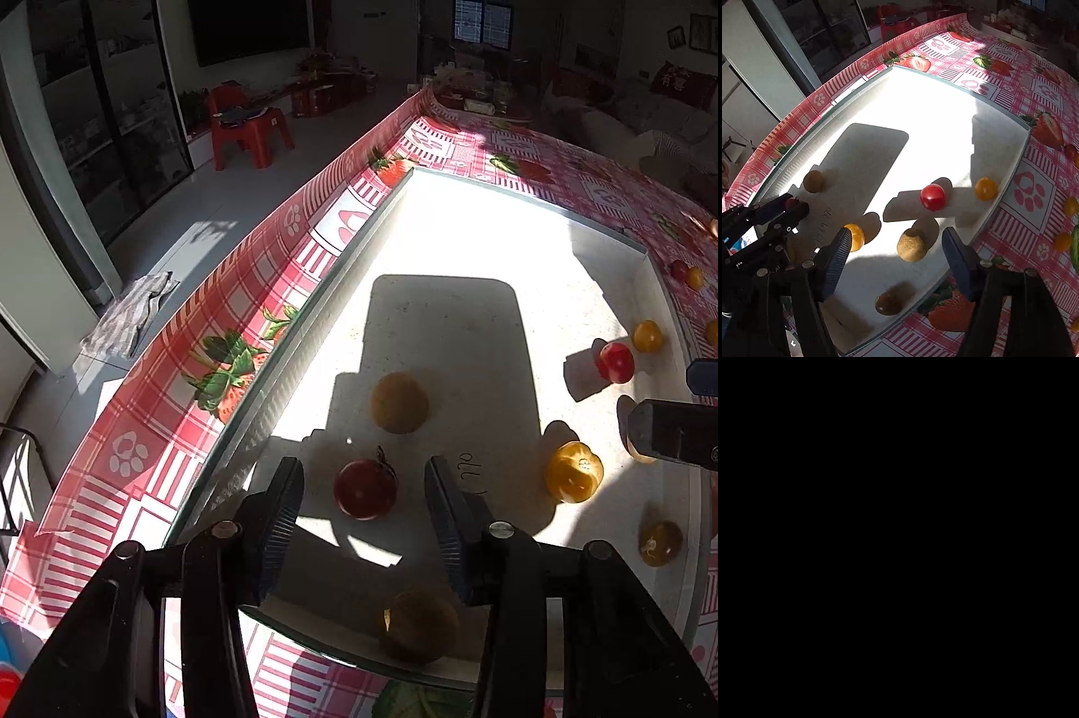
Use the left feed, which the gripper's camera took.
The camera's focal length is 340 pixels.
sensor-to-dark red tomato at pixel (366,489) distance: 11.1 centimetres
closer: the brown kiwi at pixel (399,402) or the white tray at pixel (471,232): the brown kiwi
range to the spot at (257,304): 16.9 centimetres
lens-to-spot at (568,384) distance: 15.5 centimetres
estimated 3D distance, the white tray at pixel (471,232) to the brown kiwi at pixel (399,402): 16.5 centimetres
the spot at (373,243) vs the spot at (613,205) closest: the spot at (373,243)
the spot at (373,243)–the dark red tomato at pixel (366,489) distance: 14.6 centimetres
